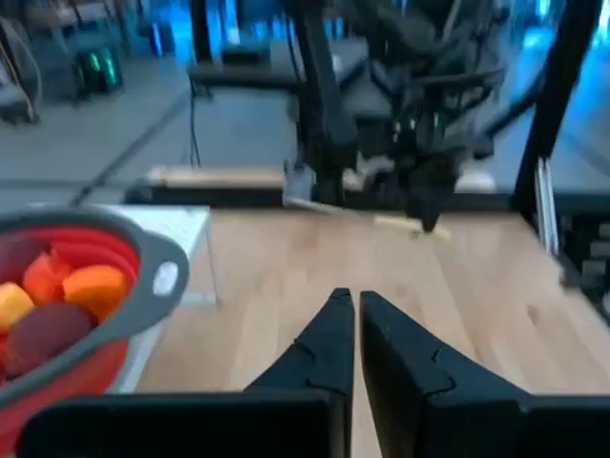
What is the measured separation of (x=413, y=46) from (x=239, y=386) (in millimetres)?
435

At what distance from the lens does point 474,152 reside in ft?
1.517

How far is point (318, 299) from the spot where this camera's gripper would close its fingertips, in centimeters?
45.9

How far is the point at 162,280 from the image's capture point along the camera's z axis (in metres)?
0.256

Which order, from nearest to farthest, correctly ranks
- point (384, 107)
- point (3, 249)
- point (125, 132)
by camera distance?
point (3, 249) < point (384, 107) < point (125, 132)

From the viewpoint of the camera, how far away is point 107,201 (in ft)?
8.384

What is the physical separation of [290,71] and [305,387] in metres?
1.165

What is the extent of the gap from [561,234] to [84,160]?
10.512 ft

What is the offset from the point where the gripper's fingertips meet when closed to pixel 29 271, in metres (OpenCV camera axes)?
(-0.187, 0.007, 0.153)

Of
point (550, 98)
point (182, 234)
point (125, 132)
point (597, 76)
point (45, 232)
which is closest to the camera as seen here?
point (45, 232)

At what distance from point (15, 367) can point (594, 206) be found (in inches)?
34.09

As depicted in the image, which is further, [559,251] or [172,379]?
[559,251]

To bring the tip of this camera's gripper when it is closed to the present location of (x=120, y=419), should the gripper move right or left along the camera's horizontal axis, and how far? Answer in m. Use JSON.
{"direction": "left", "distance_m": 0.029}

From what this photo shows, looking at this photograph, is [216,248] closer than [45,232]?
No

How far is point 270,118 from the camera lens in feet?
12.671

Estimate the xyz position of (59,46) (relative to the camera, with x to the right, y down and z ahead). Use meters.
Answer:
(-2.631, -1.951, 4.440)

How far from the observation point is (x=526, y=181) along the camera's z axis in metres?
0.719

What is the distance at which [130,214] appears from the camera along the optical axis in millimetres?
484

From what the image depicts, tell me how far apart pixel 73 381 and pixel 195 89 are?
1196 millimetres

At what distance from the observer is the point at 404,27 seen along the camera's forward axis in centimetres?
50.2

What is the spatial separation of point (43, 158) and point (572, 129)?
437.6 cm

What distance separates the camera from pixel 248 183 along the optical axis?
839 mm

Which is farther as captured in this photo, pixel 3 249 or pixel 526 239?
pixel 526 239

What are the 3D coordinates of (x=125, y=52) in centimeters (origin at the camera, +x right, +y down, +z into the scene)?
(-231.7, -226.7, 534.0)

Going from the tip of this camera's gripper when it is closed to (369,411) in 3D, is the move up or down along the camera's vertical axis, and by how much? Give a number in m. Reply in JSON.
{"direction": "down", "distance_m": 0.166}

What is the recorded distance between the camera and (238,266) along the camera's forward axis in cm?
62.5

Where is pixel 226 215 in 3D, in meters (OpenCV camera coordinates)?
(-0.142, -0.024, 0.752)
